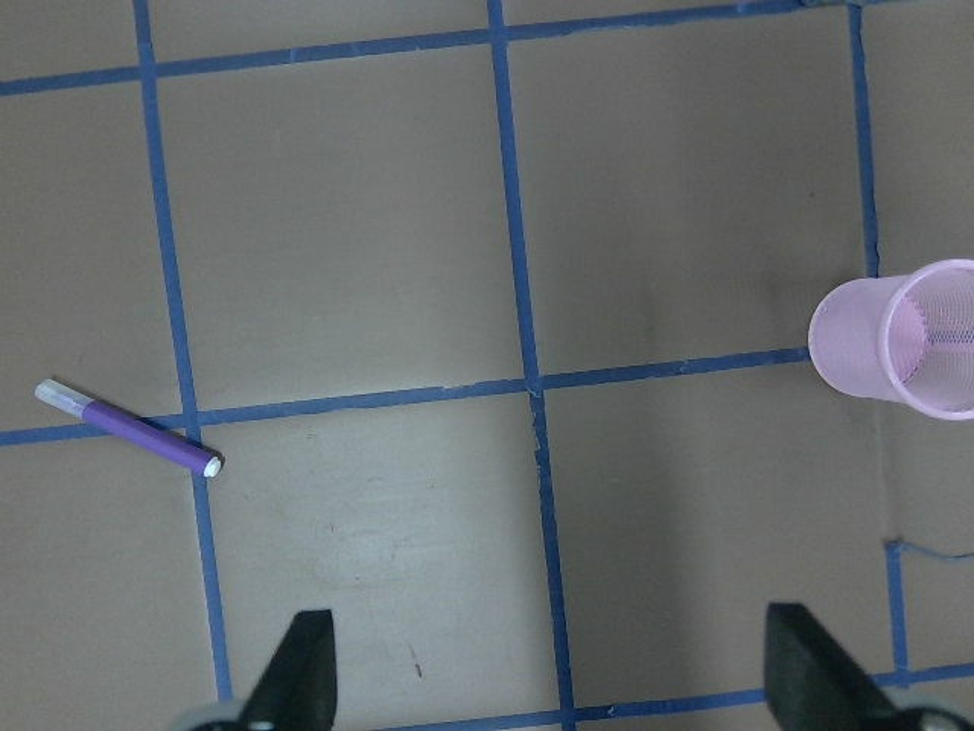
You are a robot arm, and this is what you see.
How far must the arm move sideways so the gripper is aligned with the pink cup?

right 282mm

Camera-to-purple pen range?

479mm

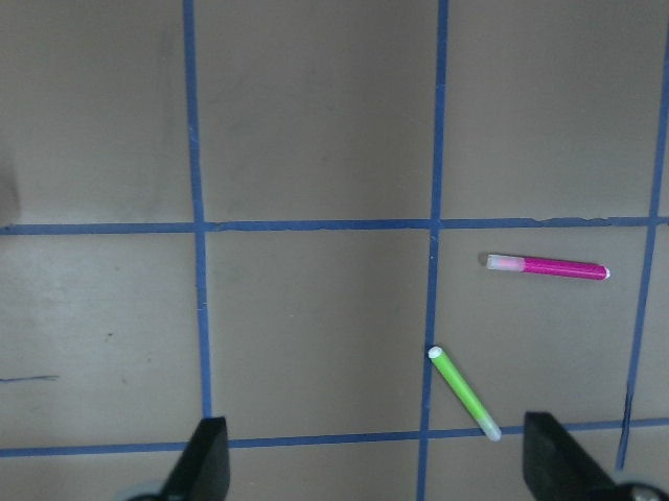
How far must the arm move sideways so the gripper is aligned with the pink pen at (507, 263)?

right 167mm

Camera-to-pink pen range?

509mm

